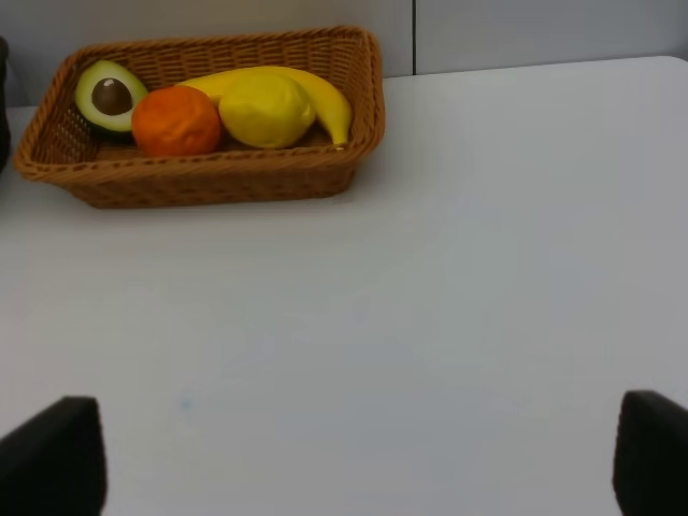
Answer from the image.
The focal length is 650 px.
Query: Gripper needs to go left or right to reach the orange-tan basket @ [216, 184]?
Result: left
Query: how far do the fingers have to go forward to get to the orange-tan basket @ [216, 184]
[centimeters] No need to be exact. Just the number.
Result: 41
